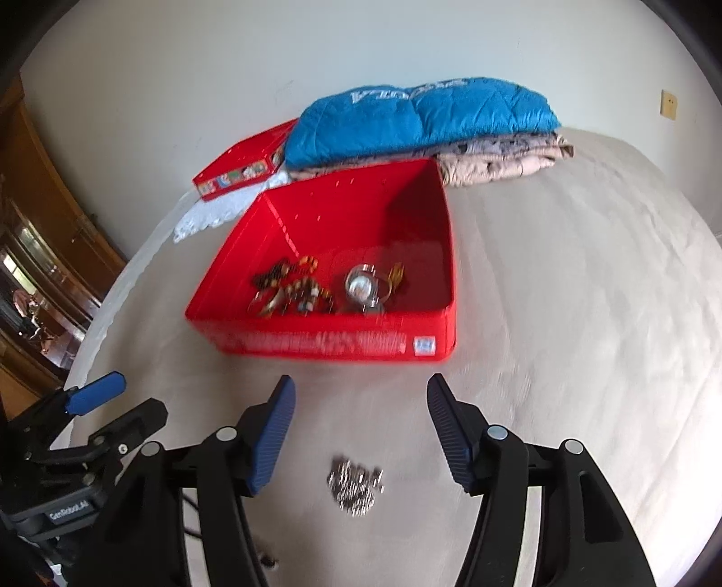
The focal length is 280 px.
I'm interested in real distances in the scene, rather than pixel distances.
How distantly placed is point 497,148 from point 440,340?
34.5 centimetres

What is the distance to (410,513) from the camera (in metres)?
0.152

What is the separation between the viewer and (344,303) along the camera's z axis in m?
0.280

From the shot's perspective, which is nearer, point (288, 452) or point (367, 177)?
point (288, 452)

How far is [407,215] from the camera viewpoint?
343 mm

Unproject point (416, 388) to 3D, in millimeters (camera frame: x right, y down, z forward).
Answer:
(44, 63, 209)

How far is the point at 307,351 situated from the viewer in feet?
0.765

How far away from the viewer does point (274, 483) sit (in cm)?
18.6

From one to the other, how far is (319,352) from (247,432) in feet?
0.505

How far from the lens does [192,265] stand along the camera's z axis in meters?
0.429

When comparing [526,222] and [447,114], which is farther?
[447,114]

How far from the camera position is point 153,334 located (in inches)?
13.68

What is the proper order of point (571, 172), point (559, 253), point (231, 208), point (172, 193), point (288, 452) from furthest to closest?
point (172, 193) > point (231, 208) > point (571, 172) > point (559, 253) > point (288, 452)

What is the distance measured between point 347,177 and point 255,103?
1.738ft

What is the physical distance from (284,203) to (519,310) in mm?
337

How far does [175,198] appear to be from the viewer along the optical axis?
2.821 feet

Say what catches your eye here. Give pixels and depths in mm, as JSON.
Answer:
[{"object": "folded blue quilted jacket", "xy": [420, 119], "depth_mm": 350}, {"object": "watch", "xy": [363, 286], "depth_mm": 265}, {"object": "red tray", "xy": [325, 345], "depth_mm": 218}, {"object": "small red tin", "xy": [244, 167], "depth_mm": 491}]

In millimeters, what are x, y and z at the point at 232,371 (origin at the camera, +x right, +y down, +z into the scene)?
(-136, 68, 266)
